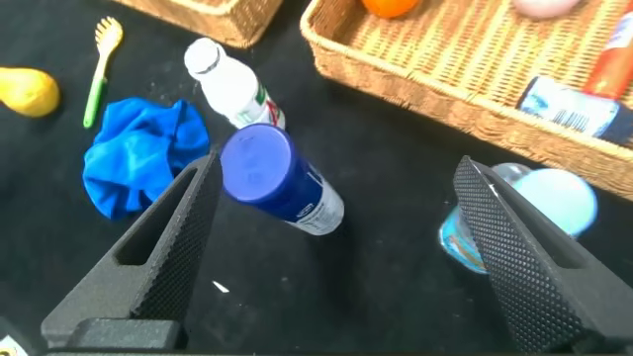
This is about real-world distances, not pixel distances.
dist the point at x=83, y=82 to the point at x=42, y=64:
112 mm.
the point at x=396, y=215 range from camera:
325 mm.
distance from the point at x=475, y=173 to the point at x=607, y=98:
241 mm.
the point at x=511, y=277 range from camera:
90 mm.
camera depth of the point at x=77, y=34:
531 mm.
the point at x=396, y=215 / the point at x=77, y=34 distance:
591 mm.
